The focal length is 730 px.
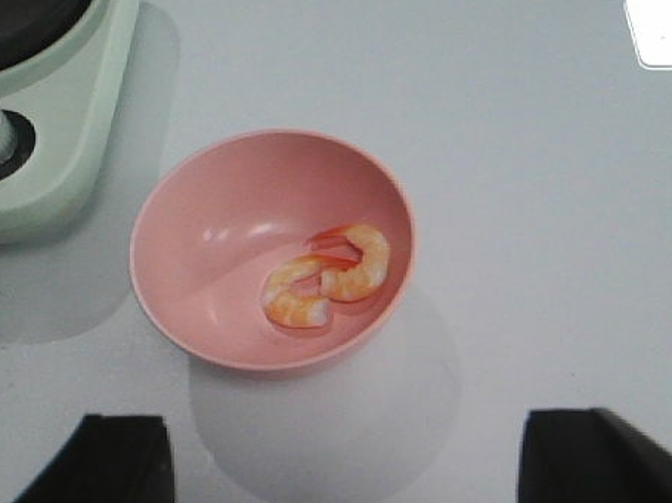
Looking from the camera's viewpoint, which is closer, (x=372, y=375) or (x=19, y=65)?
(x=372, y=375)

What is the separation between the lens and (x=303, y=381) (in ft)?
1.19

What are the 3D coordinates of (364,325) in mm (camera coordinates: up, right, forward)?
(-36, 14, 354)

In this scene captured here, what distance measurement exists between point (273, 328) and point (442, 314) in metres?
0.09

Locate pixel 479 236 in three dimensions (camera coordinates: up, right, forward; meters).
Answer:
(0.008, 0.080, 0.405)

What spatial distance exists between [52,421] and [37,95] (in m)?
0.17

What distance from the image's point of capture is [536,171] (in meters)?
0.43

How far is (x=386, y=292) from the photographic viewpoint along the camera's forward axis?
351 mm

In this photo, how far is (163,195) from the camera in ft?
1.16

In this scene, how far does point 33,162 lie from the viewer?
1.202ft

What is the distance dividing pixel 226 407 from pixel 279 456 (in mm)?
36

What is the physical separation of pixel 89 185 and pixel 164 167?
63 millimetres

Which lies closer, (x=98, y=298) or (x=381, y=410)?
(x=381, y=410)

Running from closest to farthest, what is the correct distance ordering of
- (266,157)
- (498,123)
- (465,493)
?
(465,493) → (266,157) → (498,123)

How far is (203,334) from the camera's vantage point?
13.95 inches

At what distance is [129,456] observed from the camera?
0.10 m

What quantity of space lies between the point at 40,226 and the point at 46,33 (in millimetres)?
115

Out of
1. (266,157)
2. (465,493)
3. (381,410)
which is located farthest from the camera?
(266,157)

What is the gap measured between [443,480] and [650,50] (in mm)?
316

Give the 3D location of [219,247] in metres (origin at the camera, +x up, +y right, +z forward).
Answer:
(0.002, -0.062, 0.383)

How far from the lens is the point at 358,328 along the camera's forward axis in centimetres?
35.6

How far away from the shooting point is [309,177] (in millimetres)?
385

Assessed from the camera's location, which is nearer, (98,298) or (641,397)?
(641,397)
